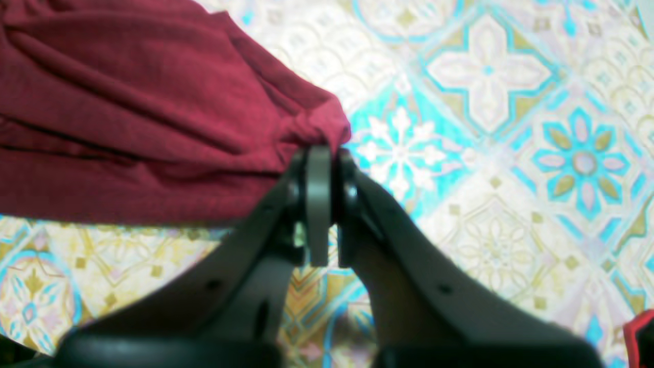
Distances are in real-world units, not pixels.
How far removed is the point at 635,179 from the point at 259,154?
0.816ft

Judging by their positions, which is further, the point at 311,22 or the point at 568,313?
the point at 311,22

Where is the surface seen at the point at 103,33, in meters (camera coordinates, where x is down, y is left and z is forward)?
(-0.096, 0.142, 0.176)

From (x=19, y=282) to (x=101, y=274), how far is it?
0.06m

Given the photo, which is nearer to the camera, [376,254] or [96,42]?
[376,254]

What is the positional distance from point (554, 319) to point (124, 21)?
326 millimetres

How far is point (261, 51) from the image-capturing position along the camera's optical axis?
0.18m

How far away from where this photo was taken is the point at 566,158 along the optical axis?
0.621ft

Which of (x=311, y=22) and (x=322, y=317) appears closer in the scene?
(x=322, y=317)

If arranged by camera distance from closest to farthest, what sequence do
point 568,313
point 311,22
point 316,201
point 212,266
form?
1. point 212,266
2. point 316,201
3. point 568,313
4. point 311,22

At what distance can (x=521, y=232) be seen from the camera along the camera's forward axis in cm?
18.2

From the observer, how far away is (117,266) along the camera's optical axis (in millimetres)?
188

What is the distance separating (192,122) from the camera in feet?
0.55

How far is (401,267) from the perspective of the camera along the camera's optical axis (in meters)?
0.06

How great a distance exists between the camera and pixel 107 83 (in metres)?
0.17

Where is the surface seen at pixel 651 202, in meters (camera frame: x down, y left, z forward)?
(0.011, -0.216, 0.182)

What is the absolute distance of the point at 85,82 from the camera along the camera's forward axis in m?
0.17

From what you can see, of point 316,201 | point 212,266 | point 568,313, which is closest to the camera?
point 212,266

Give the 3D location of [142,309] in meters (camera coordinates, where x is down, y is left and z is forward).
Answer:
(0.022, 0.033, 0.050)

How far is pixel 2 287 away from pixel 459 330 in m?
0.29

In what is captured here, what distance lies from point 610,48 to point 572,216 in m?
0.13

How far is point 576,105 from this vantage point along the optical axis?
0.20 m

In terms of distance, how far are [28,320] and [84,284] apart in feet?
0.14
